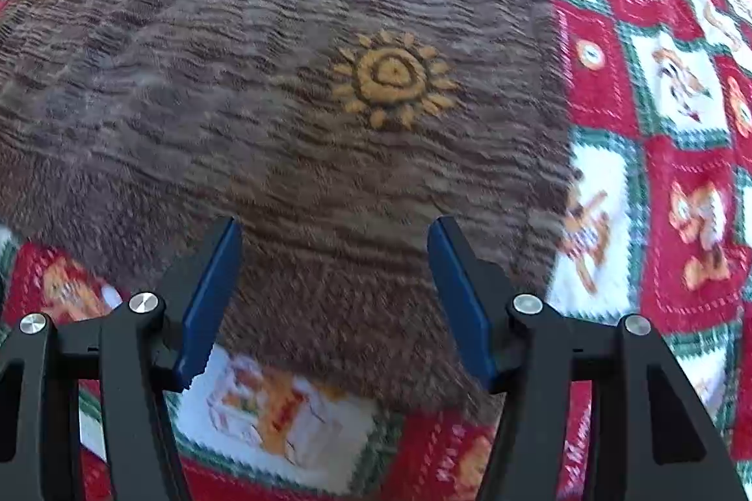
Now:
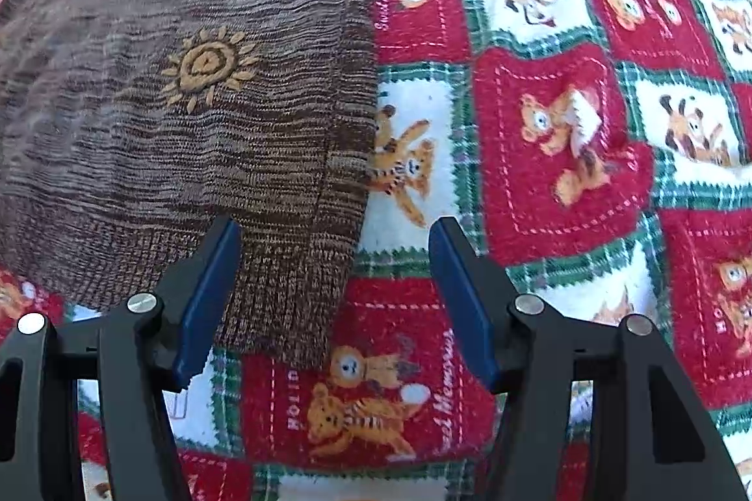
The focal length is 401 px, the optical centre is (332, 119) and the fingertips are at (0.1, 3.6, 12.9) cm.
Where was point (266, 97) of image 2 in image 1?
[465, 132]
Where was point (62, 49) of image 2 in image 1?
[182, 0]
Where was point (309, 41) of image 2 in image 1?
[510, 81]
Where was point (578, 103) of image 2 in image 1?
[715, 202]
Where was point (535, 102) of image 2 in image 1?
[680, 191]
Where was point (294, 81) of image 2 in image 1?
[496, 122]
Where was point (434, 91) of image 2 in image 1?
[613, 164]
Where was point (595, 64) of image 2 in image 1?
[729, 168]
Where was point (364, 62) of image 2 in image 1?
[562, 120]
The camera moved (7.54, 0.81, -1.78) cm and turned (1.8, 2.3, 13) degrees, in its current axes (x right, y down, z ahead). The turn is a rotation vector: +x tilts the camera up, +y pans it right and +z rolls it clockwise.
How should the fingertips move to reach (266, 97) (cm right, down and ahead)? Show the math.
Match in image 1: (465, 132)
Lens distortion: small
Without the rotation = (465, 132) rotated by (-1.8, -2.3, -13) degrees = (448, 116)
Shift in x = 448 - 266 = 182 px
Pixels from centre = 448 - 332 = 116 px
Depth = (focal length * move right - pixels from centre * move ahead) / shift = (401 * 7.54 - 116 * (-1.78)) / 182 = (3023.54 - (-206.48)) / 182 = 3230.02 / 182 = 17.7 cm
Right of the camera = (x - centre x) * depth / focal length = (266 - 332) * 17.7 / 401 = -2.9 cm
Down from the camera = (y - centre y) * depth / focal length = (97 - 119) * 17.7 / 401 = -1.0 cm
From the fingertips = (right, down, depth) - fingertips = (-2.9, -1.0, 17.7) - (0.1, 3.6, 12.9) = (-3.0, -4.6, 4.8) cm
Would the fingertips close on that exact spot? no
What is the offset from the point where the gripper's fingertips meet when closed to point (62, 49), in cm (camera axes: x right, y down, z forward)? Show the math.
Match in image 1: (182, 0)
Lens distortion: too large to triangulate
Depth ~ 21.4 cm
Right of the camera ~ -17.6 cm
Down from the camera ~ -4.6 cm
From the fingertips = (right, down, depth) - fingertips = (-17.6, -4.6, 21.4) - (0.1, 3.6, 12.9) = (-17.7, -8.2, 8.5) cm
Would the fingertips close on that exact spot? no
